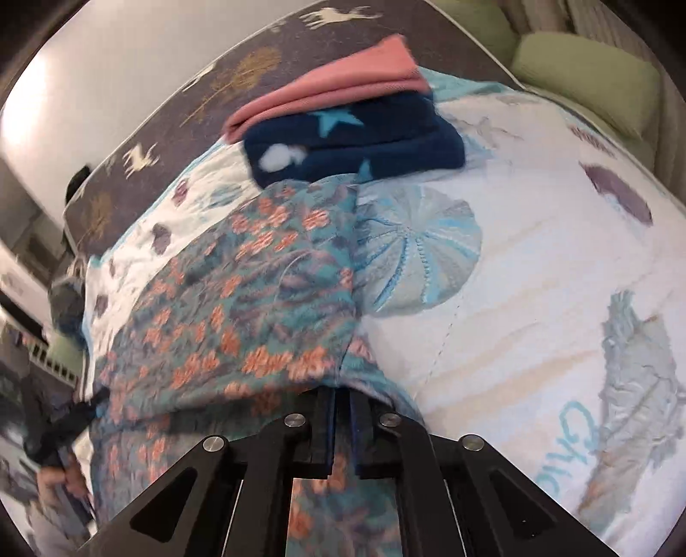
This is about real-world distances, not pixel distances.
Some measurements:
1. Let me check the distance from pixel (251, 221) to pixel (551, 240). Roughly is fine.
24 centimeters
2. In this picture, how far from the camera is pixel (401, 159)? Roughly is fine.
19 centimeters
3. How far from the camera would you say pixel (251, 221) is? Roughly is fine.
22 centimeters
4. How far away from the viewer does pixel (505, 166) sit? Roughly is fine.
18 centimeters
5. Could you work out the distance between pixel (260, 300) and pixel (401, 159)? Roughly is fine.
16 centimeters
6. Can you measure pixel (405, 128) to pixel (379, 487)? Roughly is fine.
23 centimeters
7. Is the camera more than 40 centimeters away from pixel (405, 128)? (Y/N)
N
